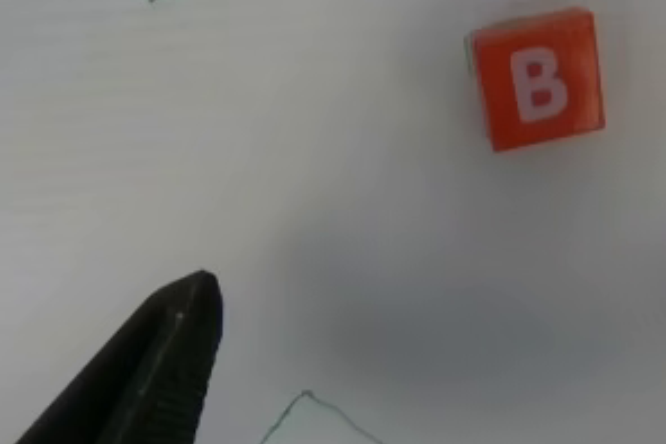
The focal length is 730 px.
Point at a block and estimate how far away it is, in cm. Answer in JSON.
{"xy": [532, 55], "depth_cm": 17.9}
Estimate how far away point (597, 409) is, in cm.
25.2
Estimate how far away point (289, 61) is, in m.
0.19
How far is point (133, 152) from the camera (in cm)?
20.0
